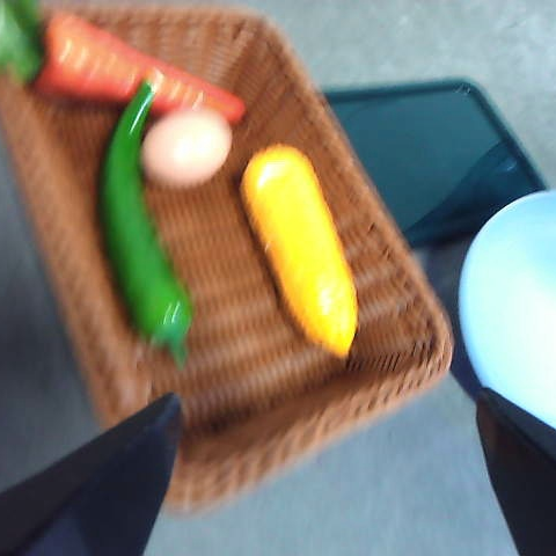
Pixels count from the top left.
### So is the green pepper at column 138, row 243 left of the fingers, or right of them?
Hmm, left.

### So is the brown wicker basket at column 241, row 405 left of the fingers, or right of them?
Hmm, left.

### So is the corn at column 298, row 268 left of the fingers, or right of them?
Hmm, left.

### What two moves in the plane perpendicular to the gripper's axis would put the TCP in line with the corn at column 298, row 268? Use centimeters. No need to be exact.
The alignment correction needed for the corn at column 298, row 268 in the tool frame is 2 centimeters to the left and 3 centimeters down.

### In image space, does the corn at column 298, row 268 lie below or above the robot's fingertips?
In the photo, the corn at column 298, row 268 is above the robot's fingertips.

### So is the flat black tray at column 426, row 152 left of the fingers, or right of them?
Hmm, right.

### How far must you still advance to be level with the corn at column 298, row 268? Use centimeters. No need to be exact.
19 centimeters more.

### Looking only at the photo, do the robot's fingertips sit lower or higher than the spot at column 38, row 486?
In the photo, the robot's fingertips appear higher than the spot at column 38, row 486.

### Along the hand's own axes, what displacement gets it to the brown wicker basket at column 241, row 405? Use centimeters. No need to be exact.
Move 5 centimeters to the left, 10 centimeters down and 15 centimeters forward.

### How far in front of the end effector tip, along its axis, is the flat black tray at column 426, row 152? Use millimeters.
Something like 396 millimeters.

